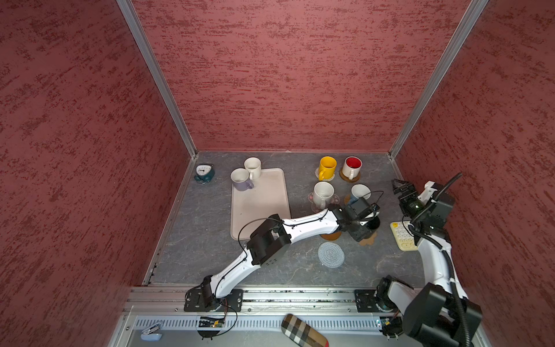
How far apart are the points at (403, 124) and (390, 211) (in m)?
0.475
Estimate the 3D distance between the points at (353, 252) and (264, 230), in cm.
49.1
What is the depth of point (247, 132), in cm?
116.4
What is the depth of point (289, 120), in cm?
109.3
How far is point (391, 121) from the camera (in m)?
1.101
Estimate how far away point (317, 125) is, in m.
1.121
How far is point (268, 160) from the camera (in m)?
1.206
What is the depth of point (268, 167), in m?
1.181
